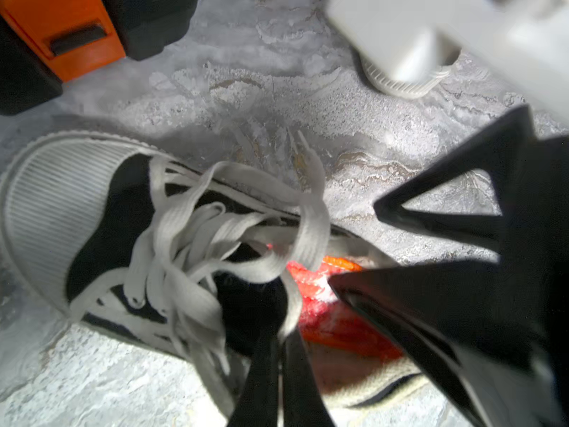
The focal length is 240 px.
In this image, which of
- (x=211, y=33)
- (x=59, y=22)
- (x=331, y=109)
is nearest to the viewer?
(x=59, y=22)

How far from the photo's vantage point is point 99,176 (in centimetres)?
14.5

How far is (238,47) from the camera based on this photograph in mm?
178

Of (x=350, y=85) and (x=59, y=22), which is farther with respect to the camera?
(x=350, y=85)

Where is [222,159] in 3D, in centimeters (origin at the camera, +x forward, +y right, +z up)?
(16.8, -4.5, 3.6)

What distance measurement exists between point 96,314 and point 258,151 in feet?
0.442

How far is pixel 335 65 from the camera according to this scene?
0.672ft

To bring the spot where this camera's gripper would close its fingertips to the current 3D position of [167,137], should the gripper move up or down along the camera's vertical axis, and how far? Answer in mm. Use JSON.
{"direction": "up", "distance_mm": 94}

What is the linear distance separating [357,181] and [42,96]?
0.700ft

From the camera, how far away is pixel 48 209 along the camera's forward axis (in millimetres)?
136

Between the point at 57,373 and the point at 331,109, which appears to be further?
the point at 331,109

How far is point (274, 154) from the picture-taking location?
0.596 feet

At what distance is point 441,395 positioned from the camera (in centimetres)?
22.1

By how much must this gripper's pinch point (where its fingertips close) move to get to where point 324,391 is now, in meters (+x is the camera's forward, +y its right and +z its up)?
(0.014, 0.019, -0.029)

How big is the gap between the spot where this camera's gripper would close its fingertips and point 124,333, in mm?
93

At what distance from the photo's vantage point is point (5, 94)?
11.4 centimetres

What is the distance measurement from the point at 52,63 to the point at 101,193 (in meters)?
0.066

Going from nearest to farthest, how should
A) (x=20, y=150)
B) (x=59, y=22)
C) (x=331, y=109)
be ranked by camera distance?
1. (x=59, y=22)
2. (x=20, y=150)
3. (x=331, y=109)

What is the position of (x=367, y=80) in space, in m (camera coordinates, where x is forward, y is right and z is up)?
(0.215, 0.076, 0.115)

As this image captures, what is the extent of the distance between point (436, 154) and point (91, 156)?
0.287 m

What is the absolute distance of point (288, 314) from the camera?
0.298 feet

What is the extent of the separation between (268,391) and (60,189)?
0.158 meters

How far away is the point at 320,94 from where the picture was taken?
7.80 inches

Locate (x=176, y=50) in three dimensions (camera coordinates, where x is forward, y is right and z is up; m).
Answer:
(0.163, -0.076, 0.108)

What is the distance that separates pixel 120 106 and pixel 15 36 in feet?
0.177

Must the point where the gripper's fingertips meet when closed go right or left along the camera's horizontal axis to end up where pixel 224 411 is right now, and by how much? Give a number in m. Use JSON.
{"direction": "left", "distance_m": 0.022}
